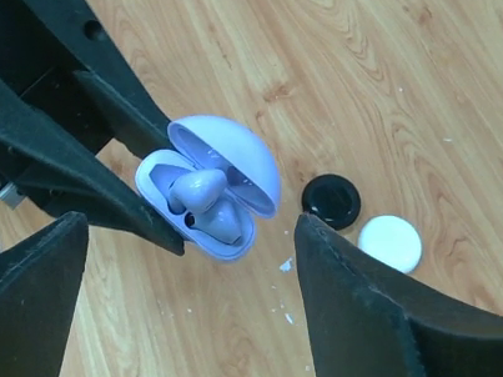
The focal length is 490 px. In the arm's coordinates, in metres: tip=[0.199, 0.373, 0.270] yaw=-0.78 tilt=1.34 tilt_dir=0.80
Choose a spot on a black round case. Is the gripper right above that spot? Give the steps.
Black round case: at (330, 200)
Spot straight below the gripper: (193, 243)
Offset right in the picture ≈ 0.098 m
Offset up in the picture ≈ 0.104 m
Picture right, in the arm's axes = (cos(yaw), sin(yaw)) = (cos(-0.78), sin(-0.78)) = (0.711, -0.703)
Picture up, in the arm's axes = (-sin(yaw), cos(yaw)) = (0.703, 0.711)
Move = offset right × picture right + offset up × picture up = 0.098 × (0.711, -0.703) + 0.104 × (0.703, 0.711) = (0.143, 0.005) m
Goal = tip + move = (0.199, 0.373) + (0.143, 0.005) = (0.342, 0.378) m
Distance to move = √(0.143² + 0.005²) = 0.143 m
Lined up (within 0.02 m)? 0.143 ≥ 0.02, so no
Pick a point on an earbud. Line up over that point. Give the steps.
Earbud: at (197, 191)
Spot straight below the gripper: (193, 243)
Offset right in the picture ≈ 0.002 m
Offset up in the picture ≈ 0.012 m
Picture right, in the arm's axes = (cos(yaw), sin(yaw)) = (cos(-0.78), sin(-0.78)) = (0.711, -0.703)
Picture up, in the arm's axes = (-sin(yaw), cos(yaw)) = (0.703, 0.711)
Move = offset right × picture right + offset up × picture up = 0.002 × (0.711, -0.703) + 0.012 × (0.703, 0.711) = (0.010, 0.007) m
Goal = tip + move = (0.199, 0.373) + (0.010, 0.007) = (0.209, 0.380) m
Distance to move = √(0.010² + 0.007²) = 0.012 m
Lined up before the move (within 0.02 m)? 0.012 < 0.02, so yes
